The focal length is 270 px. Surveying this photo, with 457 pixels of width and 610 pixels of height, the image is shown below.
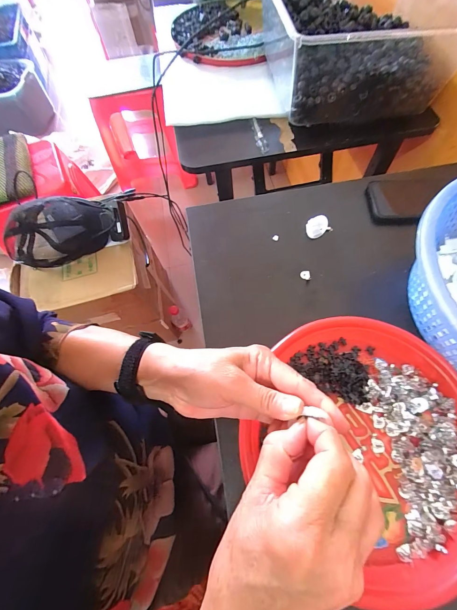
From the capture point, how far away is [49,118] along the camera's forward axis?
150.9 centimetres

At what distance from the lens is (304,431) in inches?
7.36

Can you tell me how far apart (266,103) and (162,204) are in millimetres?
778

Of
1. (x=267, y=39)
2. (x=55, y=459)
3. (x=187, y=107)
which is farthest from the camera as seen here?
(x=187, y=107)

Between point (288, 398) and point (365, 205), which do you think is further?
point (365, 205)

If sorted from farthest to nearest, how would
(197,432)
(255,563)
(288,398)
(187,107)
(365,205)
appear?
(187,107)
(197,432)
(365,205)
(288,398)
(255,563)

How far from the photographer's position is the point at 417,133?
0.492 m

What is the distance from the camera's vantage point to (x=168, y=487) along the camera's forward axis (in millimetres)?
356

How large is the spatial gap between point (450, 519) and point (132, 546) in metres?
0.309

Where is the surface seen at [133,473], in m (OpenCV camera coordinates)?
(-0.101, 0.180, 0.310)

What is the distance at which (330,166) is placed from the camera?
72.8cm

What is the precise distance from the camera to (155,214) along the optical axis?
132.9 centimetres

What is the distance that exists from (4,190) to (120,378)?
0.866 metres

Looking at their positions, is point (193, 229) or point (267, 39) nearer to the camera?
point (193, 229)

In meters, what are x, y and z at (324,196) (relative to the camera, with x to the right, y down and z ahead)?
(0.157, -0.178, 0.427)

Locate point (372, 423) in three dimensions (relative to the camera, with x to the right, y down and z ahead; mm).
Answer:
(155, 125, 291)

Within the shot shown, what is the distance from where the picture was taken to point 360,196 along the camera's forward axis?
0.413 m

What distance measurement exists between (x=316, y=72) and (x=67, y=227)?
0.626m

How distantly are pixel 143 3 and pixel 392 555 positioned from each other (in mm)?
1859

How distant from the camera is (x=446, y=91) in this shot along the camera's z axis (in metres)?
0.456

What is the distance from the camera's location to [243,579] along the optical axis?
0.470 ft

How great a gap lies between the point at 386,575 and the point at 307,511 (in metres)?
0.197

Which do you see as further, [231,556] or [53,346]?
[53,346]
